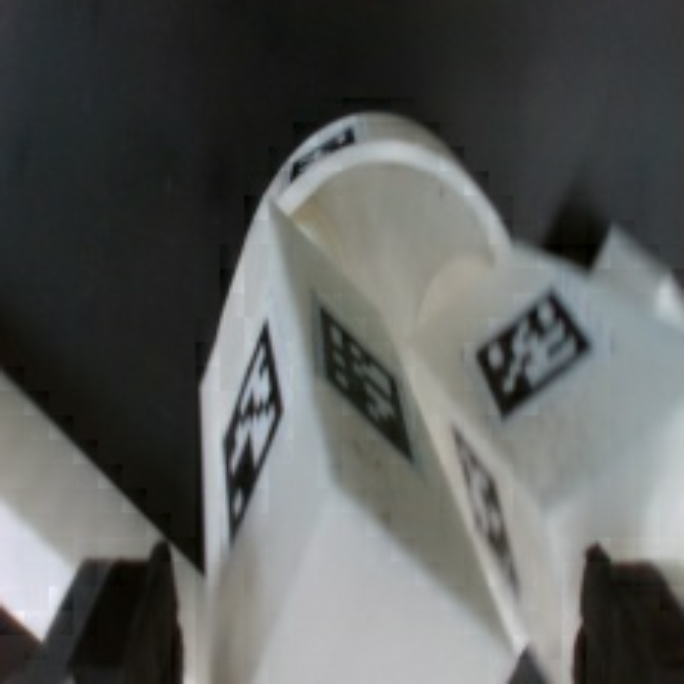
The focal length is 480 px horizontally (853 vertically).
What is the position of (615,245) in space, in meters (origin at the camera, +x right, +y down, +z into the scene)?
(0.091, -0.017, 0.165)

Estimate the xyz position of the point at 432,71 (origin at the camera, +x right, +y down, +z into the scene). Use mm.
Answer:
(27, -48, 156)

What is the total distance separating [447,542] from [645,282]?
10.5cm

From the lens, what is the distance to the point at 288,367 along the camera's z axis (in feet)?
0.287

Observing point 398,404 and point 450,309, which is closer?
point 398,404

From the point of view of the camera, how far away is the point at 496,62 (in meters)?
0.156

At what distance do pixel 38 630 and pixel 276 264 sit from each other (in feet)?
0.382

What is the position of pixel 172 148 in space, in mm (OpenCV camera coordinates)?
(-56, -34, 156)

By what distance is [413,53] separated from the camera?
15.4 centimetres

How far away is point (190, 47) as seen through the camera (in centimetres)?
15.0

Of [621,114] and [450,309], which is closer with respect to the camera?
[450,309]

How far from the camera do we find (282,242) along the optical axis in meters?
0.107

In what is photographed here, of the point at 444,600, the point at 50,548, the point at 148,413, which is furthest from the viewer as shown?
the point at 148,413

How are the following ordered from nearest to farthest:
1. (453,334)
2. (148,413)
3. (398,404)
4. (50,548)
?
(398,404)
(453,334)
(50,548)
(148,413)

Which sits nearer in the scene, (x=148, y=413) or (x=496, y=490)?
(x=496, y=490)

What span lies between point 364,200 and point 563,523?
8.8cm

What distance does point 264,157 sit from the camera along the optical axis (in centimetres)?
15.8

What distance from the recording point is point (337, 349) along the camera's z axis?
9.5 centimetres

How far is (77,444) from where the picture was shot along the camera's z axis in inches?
6.92

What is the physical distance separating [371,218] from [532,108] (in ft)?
0.190

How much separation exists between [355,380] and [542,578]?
0.137 feet

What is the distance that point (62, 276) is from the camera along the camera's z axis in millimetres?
162
